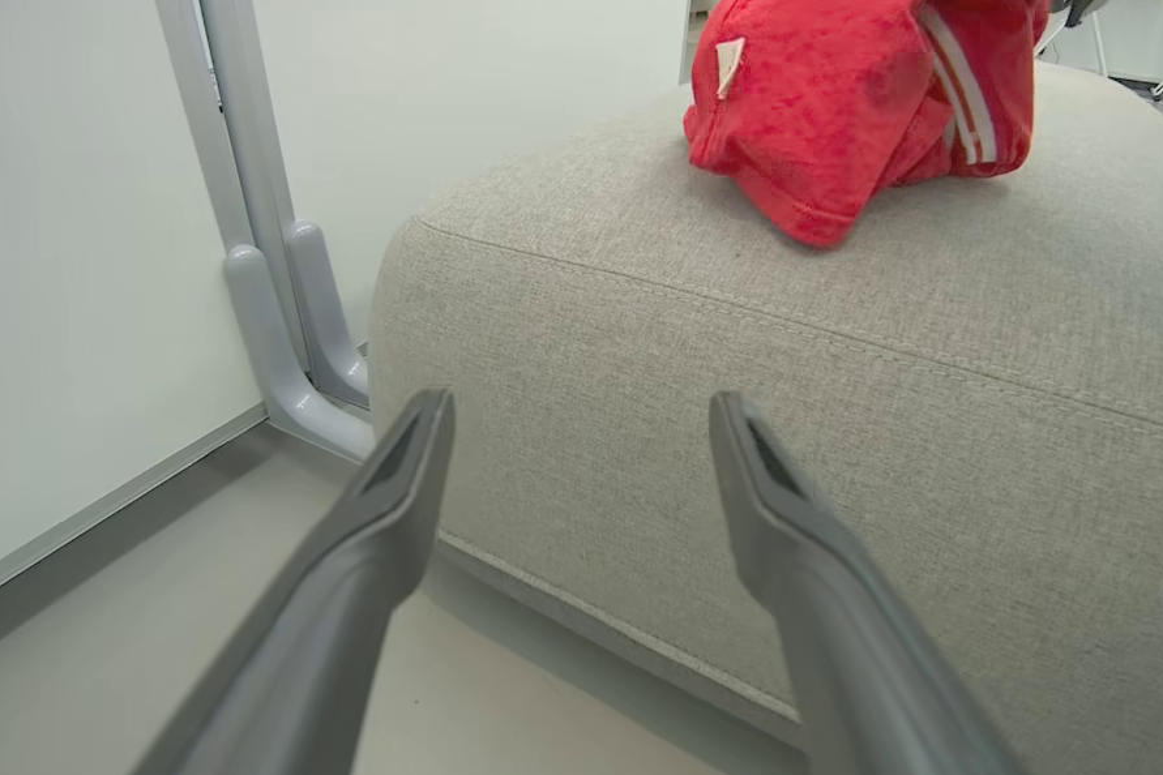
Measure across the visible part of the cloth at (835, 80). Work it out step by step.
Actual span ≈ 17.2 cm
Endpoints: (696, 62), (1031, 106)
Span in the image = √((1031 − 696)² + (106 − 62)²) = 338 px
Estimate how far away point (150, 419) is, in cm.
53.5
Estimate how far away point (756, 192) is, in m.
0.31
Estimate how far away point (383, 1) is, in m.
0.62
